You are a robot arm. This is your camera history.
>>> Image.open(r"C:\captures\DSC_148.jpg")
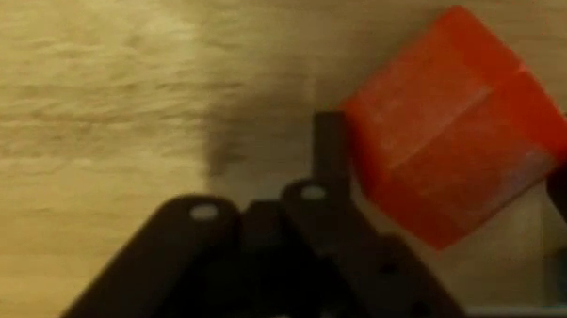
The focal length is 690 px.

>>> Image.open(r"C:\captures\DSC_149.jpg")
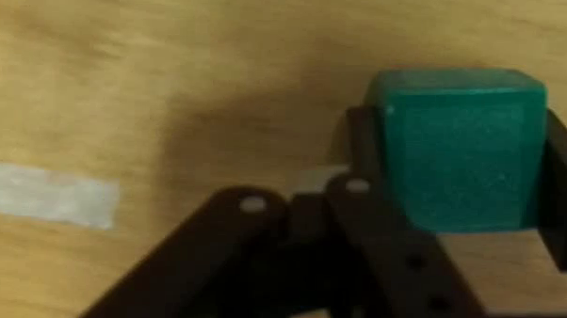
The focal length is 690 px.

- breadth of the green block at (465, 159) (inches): 1.4
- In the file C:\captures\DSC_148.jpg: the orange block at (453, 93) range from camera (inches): 5.7
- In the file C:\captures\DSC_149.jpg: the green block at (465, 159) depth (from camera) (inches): 5.8
